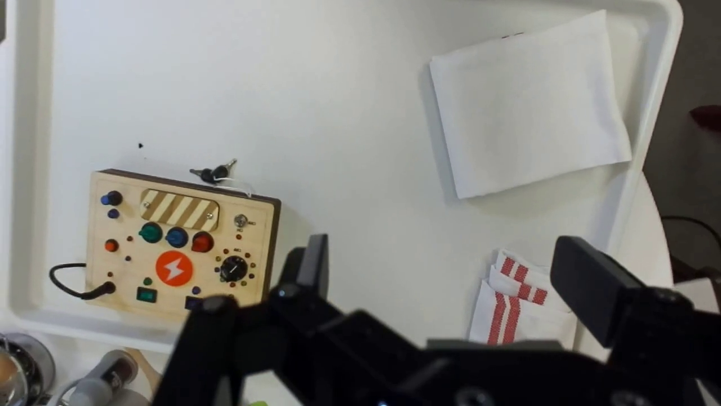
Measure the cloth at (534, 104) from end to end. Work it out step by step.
Real span ≈ 17.5 cm
Opposite edges: (443, 126), (614, 85)
Span in the image = √((614 - 443)² + (126 - 85)²) = 176 px
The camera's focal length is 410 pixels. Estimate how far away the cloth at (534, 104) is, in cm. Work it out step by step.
Distance from the camera = focal length × real span / span in the image = 410 × 17.5 / 176 = 40.8 cm
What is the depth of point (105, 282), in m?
0.456
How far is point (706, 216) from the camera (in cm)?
124.3
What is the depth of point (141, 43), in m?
0.445
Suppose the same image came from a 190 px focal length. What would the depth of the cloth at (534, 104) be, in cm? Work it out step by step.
Distance from the camera = focal length × real span / span in the image = 190 × 17.5 / 176 = 18.9 cm
